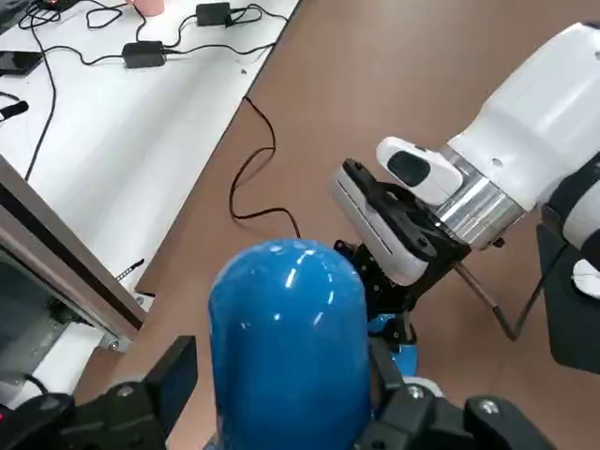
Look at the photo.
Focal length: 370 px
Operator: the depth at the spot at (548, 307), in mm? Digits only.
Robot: 451
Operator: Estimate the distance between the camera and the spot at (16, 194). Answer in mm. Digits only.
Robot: 254
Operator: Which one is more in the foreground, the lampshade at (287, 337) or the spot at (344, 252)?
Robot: lampshade at (287, 337)
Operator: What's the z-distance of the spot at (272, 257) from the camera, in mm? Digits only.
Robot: 123
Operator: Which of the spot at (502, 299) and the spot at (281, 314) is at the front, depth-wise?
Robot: spot at (281, 314)
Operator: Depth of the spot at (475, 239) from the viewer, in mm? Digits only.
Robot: 284
